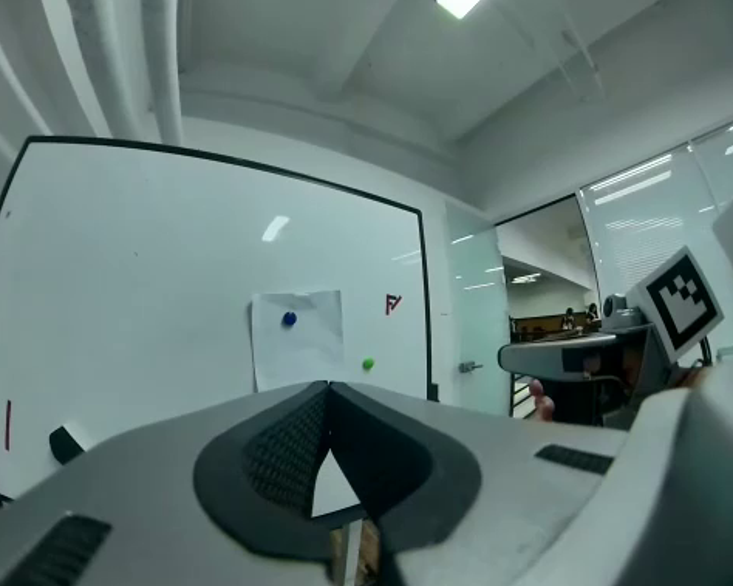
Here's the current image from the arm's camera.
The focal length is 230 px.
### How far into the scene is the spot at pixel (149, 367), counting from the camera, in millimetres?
approx. 321 millimetres

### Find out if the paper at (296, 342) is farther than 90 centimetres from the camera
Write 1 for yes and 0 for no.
0

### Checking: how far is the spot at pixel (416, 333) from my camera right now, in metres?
approx. 0.713 metres

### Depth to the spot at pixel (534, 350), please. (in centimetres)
approx. 18.0 centimetres

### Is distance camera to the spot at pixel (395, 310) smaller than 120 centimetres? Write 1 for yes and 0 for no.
1

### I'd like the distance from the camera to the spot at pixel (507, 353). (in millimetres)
approx. 197 millimetres

